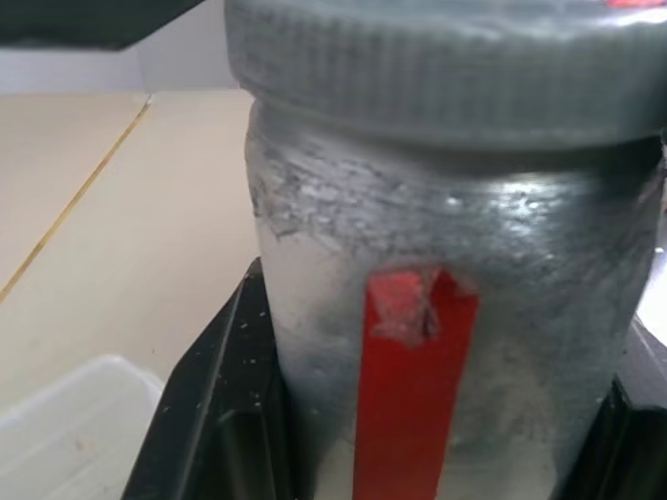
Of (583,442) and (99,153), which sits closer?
(583,442)

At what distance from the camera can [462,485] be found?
0.062m

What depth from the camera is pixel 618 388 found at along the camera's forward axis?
0.200 feet

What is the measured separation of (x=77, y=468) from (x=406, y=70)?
24.3 cm

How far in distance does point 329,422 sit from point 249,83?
3.9 centimetres

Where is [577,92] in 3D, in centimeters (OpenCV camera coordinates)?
(2.2, -1.4, 4.7)

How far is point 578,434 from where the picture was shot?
62 millimetres

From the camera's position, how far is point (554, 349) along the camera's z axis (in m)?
0.054

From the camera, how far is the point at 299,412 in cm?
6.6

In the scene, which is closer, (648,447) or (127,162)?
(648,447)

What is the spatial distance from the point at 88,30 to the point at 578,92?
0.059 meters

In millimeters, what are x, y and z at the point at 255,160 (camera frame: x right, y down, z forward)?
(-9, -10, 59)

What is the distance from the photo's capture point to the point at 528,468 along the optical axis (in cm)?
6.2

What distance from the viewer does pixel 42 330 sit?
0.302 m

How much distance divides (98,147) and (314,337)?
487 mm

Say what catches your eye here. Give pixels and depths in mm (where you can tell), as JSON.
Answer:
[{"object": "jar", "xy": [451, 293], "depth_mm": 53}, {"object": "clear box", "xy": [33, 453]}]

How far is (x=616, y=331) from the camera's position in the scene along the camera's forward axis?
0.056 meters

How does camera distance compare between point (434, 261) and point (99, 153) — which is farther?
point (99, 153)
